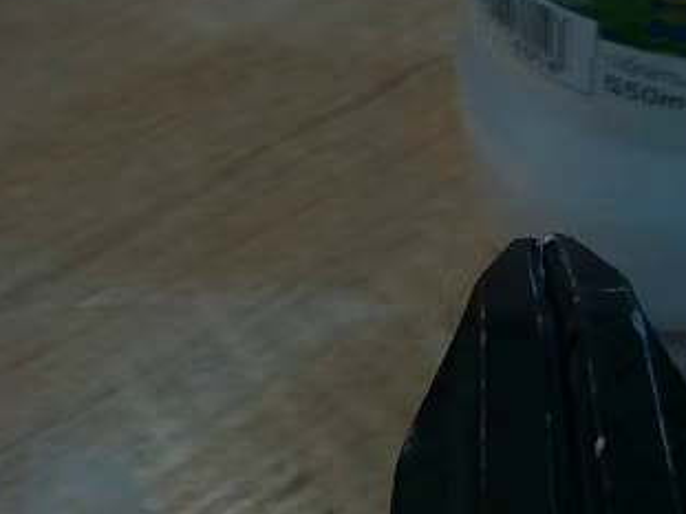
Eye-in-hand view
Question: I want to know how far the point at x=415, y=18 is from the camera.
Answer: roughly 18.2 cm

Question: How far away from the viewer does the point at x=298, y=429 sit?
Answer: roughly 13.1 cm

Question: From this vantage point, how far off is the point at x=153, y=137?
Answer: roughly 17.2 cm

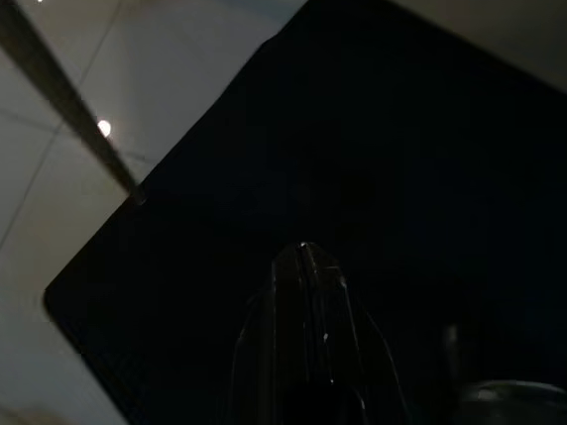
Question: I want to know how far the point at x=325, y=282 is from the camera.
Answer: roughly 8.4 cm

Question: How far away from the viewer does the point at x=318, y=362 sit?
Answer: roughly 7.0 cm

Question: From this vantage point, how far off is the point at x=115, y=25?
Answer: roughly 105.1 cm

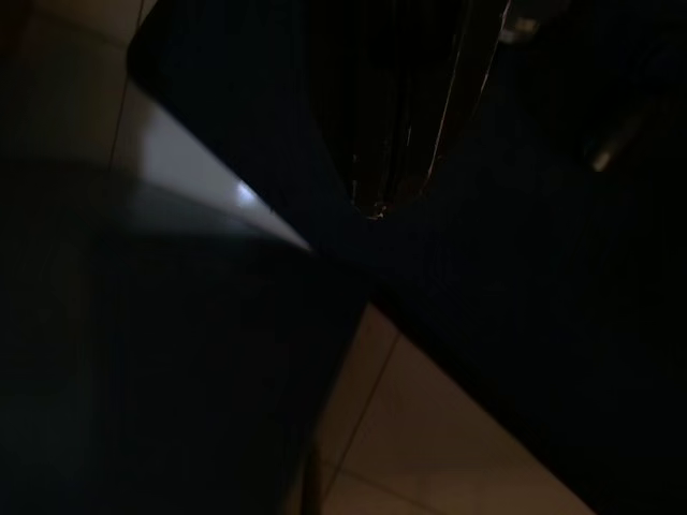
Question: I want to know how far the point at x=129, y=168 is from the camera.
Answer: roughly 77.6 cm

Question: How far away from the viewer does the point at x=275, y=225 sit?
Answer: roughly 74.8 cm

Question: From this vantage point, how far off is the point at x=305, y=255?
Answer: roughly 75.5 cm

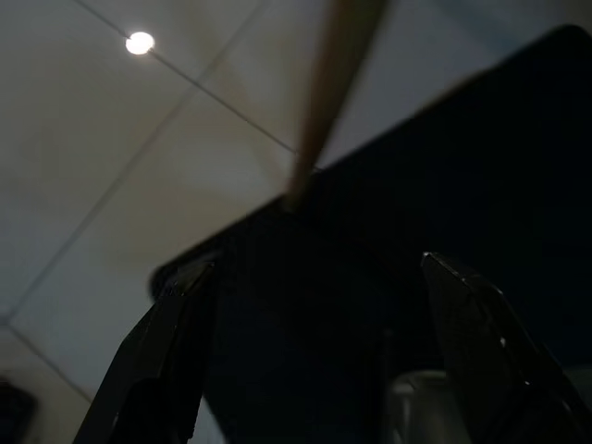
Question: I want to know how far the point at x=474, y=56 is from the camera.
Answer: roughly 78.0 cm

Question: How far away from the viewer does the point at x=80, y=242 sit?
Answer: roughly 73.8 cm

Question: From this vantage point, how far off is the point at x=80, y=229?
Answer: roughly 74.3 cm

